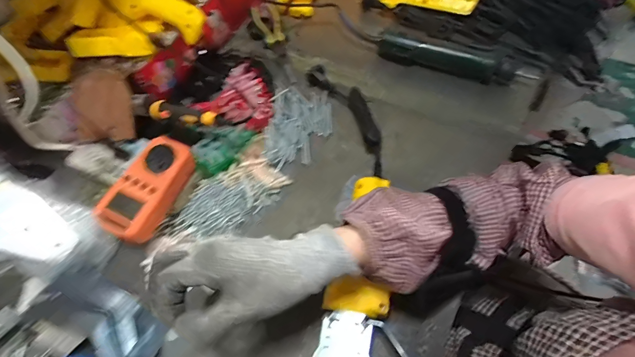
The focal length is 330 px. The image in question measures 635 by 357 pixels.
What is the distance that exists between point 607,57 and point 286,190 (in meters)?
1.489

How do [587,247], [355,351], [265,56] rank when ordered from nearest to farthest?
1. [587,247]
2. [355,351]
3. [265,56]

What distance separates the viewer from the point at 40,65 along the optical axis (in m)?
0.473

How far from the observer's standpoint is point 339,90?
0.514 meters

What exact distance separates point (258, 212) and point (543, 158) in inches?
47.39

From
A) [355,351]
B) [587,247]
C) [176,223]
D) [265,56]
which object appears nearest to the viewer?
[587,247]

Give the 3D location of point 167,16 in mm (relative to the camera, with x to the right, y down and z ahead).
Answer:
(-221, -238, 489)

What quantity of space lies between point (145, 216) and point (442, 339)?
1.196ft

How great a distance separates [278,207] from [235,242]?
0.182m

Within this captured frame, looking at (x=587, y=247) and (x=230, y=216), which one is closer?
(x=587, y=247)

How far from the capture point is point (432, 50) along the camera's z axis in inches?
20.11

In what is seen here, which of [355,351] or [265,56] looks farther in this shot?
[265,56]

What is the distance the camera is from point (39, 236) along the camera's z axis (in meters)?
0.373

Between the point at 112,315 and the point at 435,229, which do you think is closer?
the point at 435,229

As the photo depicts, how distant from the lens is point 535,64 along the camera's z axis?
0.520 metres

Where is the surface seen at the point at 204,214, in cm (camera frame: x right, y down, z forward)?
(-15.1, 4.8, 44.4)

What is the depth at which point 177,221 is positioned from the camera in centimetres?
44.1

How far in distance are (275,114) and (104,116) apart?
0.772 ft

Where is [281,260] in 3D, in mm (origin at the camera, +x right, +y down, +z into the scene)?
(-28, 64, 260)

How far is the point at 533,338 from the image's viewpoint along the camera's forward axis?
0.282m

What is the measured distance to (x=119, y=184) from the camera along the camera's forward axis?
0.406 metres

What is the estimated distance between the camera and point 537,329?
11.13 inches

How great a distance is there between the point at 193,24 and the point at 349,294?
1.429ft
